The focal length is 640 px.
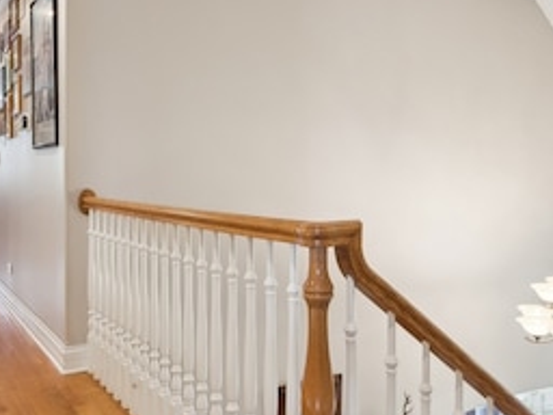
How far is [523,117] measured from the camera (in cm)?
527

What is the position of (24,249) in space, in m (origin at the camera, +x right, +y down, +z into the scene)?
(-1.71, 0.27, 4.40)

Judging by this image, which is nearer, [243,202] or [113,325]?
[113,325]

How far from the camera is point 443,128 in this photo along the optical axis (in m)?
4.81

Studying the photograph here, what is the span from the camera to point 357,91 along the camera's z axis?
4.36 meters

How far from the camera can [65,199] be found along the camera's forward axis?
11.2ft

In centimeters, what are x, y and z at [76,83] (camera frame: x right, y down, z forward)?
(-106, -67, 336)

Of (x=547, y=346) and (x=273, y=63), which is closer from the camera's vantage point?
(x=273, y=63)

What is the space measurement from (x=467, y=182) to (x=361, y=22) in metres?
1.54

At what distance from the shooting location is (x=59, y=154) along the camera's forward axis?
11.4ft

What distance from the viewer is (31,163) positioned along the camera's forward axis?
13.8ft

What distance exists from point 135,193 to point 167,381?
140 centimetres

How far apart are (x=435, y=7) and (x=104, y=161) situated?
108 inches

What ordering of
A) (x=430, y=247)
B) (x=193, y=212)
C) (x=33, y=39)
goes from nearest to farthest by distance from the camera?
(x=193, y=212) < (x=33, y=39) < (x=430, y=247)

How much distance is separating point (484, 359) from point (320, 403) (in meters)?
3.95

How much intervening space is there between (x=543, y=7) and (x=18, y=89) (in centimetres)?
421

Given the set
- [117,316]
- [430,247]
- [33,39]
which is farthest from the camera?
[430,247]

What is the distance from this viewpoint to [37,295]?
402 cm

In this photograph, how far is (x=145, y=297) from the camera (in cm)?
265

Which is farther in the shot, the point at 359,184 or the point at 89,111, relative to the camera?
the point at 359,184

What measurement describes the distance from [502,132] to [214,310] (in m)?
3.76

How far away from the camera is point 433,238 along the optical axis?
484 centimetres

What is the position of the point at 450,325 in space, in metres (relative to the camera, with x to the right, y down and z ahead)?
(1.32, 0.87, 4.96)
